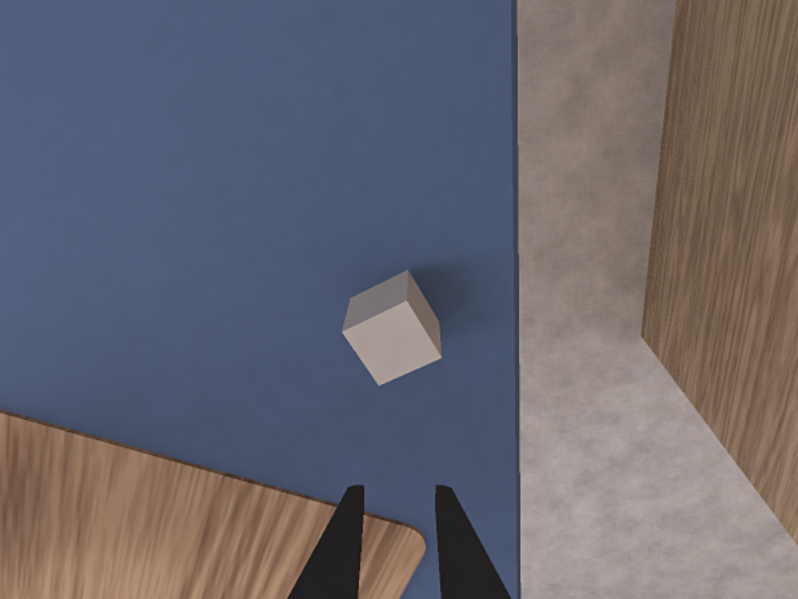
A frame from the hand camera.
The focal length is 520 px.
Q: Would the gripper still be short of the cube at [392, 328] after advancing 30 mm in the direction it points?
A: Yes
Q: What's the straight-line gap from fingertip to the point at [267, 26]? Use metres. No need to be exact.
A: 0.12
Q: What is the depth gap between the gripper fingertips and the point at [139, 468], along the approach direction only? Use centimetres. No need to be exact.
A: 7
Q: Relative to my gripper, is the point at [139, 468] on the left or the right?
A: left
